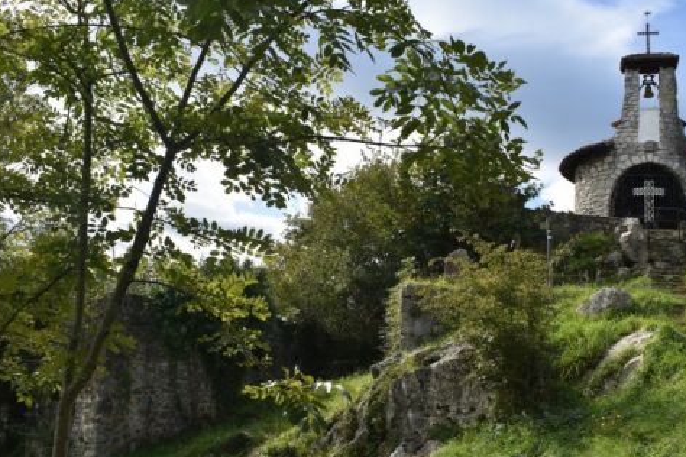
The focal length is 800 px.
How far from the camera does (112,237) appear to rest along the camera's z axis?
4.02m

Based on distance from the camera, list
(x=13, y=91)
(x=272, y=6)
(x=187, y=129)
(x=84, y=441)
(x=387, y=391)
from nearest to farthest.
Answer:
(x=272, y=6)
(x=187, y=129)
(x=13, y=91)
(x=387, y=391)
(x=84, y=441)

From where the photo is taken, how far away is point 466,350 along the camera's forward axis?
35.6 feet

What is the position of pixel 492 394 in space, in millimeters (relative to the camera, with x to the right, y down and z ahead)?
(1929, 2134, 10130)

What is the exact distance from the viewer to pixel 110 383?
16.6m

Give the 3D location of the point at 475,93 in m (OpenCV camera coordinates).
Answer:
(0.52, -0.53, 3.14)

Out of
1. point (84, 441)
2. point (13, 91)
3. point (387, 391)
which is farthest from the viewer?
point (84, 441)

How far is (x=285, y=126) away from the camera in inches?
158

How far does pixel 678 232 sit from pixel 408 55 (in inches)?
664

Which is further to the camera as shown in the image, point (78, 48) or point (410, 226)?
point (410, 226)

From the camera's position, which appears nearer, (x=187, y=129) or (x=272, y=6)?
(x=272, y=6)

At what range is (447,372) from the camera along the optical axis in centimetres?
1079

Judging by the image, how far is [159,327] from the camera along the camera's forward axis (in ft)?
56.9

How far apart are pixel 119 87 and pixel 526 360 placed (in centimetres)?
662

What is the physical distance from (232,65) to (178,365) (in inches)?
553

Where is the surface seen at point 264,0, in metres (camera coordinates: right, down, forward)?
(-0.27, -0.80, 2.82)

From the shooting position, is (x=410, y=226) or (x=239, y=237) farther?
(x=410, y=226)

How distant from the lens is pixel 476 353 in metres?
10.1

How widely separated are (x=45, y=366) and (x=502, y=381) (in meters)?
6.45

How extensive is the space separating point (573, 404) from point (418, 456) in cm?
207

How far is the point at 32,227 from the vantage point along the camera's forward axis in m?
5.53

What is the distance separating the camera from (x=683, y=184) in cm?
2342

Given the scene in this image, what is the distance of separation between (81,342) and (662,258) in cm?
1518
